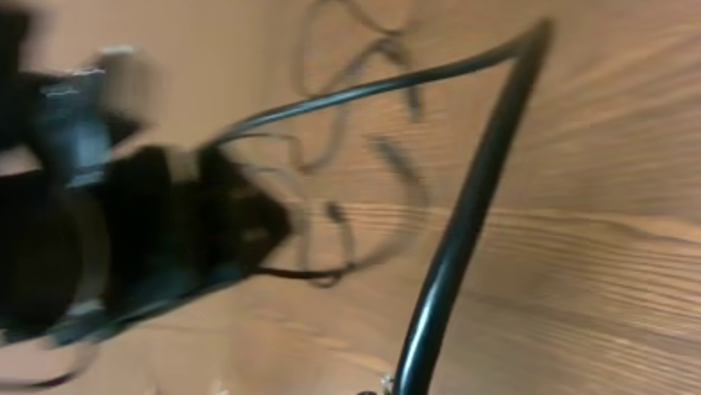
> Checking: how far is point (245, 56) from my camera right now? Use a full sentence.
The camera sees point (245, 56) at a depth of 38.1 in.
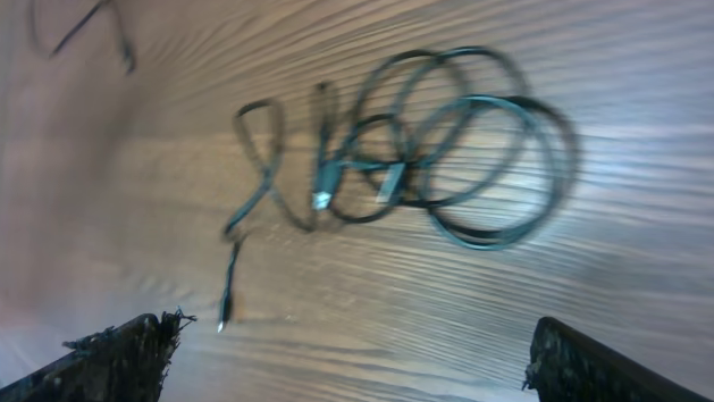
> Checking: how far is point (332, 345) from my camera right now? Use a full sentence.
The camera sees point (332, 345) at a depth of 11.7 in.
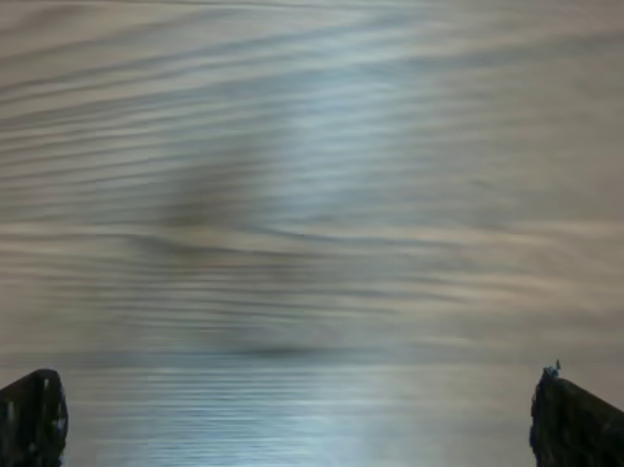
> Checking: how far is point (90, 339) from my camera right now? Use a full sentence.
The camera sees point (90, 339) at a depth of 11.8 in.
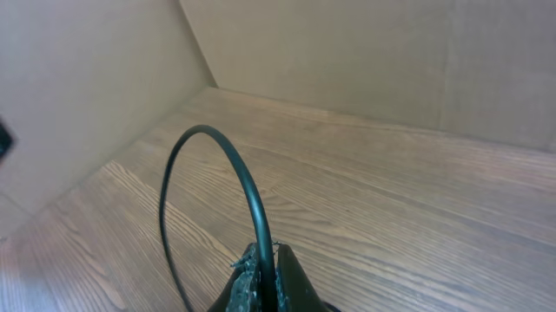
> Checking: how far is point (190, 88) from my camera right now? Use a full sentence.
The camera sees point (190, 88) at a depth of 36.5 in.
